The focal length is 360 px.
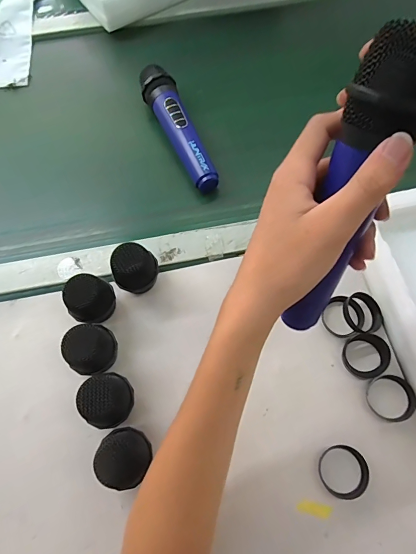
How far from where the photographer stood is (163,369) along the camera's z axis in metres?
0.375

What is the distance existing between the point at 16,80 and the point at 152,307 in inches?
16.98

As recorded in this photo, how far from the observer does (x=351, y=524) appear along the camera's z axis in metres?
0.319

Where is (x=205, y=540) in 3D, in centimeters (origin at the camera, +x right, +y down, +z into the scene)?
(-0.2, 18.3, 25.0)

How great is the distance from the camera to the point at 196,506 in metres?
0.239

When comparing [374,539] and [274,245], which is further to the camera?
[374,539]

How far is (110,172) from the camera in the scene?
20.37 inches

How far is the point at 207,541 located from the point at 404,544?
190 millimetres

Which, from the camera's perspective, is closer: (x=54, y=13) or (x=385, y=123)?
(x=385, y=123)

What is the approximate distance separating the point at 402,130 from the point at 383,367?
0.842 ft

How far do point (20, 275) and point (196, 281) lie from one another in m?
0.204

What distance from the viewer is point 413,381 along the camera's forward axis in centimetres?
35.0

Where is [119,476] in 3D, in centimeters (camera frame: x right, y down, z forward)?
(-7.2, 16.3, 29.4)

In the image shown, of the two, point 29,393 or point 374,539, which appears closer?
point 374,539

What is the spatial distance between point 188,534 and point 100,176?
44.5 cm

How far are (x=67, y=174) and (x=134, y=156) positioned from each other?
10.8cm

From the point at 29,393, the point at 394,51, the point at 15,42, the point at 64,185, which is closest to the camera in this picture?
the point at 394,51

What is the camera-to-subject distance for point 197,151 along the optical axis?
450 millimetres

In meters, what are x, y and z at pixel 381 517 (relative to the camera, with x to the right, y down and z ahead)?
(0.155, 0.216, 0.322)

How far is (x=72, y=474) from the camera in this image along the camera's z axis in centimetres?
34.3

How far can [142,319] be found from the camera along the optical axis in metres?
0.395

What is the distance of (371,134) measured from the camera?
0.192m

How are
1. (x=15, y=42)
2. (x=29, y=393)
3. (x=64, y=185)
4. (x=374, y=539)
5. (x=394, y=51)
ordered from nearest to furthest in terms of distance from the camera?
(x=394, y=51) → (x=374, y=539) → (x=29, y=393) → (x=64, y=185) → (x=15, y=42)
